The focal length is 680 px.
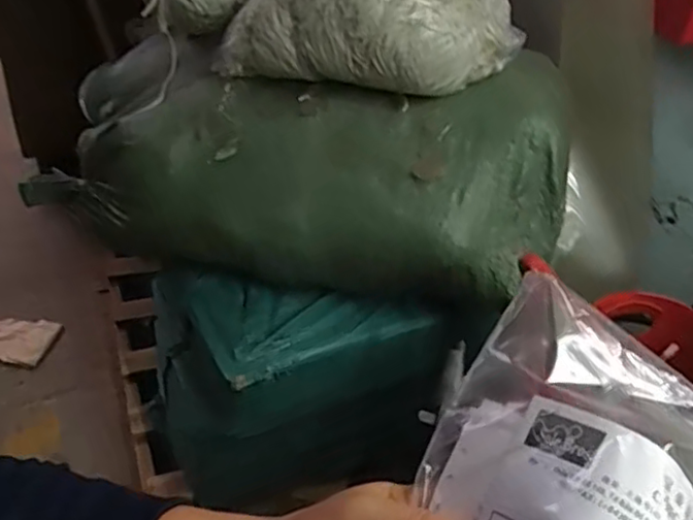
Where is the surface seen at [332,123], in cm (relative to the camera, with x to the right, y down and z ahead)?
(-2.1, -21.3, 105.7)

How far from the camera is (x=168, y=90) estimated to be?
117.0cm

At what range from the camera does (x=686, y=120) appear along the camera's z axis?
4.249 ft

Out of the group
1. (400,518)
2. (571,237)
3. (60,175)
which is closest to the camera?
(400,518)

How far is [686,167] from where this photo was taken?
1.34 metres

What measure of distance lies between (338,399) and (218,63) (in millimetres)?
606

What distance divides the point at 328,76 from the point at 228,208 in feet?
0.85

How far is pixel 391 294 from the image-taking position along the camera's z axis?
3.674 feet

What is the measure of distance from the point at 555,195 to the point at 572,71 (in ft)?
1.41

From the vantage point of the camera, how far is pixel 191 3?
107.0cm

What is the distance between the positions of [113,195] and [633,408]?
95.6 cm

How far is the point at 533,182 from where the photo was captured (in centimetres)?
101.6

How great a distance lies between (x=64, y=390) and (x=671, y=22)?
144.5 centimetres

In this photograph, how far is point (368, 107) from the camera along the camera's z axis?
1041 mm

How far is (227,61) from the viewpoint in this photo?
3.476 feet

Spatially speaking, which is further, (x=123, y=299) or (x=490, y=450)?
(x=123, y=299)

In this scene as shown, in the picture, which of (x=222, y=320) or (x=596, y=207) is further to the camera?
(x=596, y=207)

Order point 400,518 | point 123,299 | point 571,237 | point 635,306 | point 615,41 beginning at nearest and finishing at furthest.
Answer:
point 400,518
point 635,306
point 615,41
point 571,237
point 123,299

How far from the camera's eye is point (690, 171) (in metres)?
1.34

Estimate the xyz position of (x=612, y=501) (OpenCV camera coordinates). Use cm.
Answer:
(9.5, 8.6, 23.9)

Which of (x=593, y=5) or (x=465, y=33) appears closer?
(x=465, y=33)

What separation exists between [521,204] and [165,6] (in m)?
0.67

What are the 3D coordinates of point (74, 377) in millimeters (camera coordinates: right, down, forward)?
(-619, 267, 1569)
